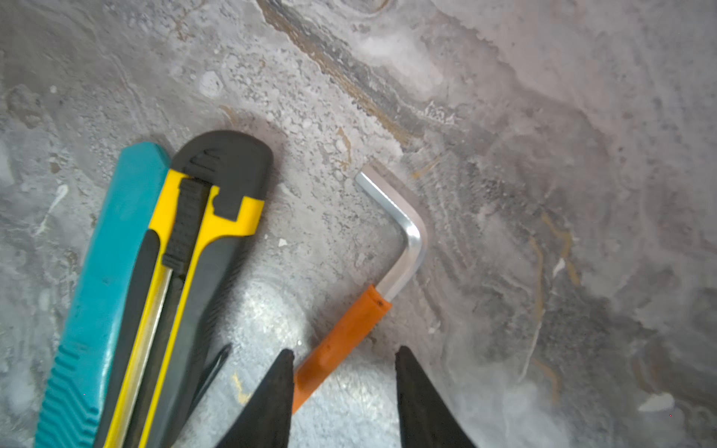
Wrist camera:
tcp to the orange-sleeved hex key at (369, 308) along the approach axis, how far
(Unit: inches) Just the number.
0.4
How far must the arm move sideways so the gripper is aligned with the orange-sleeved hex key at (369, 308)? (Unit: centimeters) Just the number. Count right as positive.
1.2
